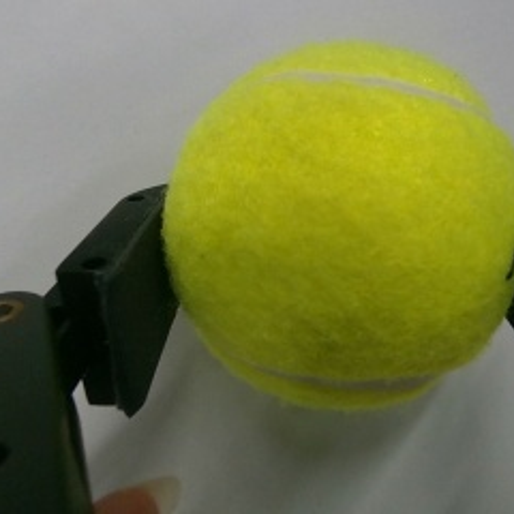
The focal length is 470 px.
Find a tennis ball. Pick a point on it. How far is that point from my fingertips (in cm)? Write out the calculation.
Where the fingertips would meet: pixel (326, 237), depth ≈ 10.8 cm
Tennis ball: pixel (348, 206), depth ≈ 6.9 cm
Ahead = object depth - fingertip depth = 6.9 - 10.8 = -3.9 cm
Right of the fingertips ≈ 0.2 cm
Down from the fingertips ≈ -0.3 cm
Straight-line distance = sqrt(ahead^2 + right^2 + down^2) = sqrt((-3.9)^2 + 0.2^2 + (-0.3)^2) = 3.9 cm
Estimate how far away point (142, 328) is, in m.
0.09
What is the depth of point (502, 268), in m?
0.08
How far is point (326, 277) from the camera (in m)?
0.07
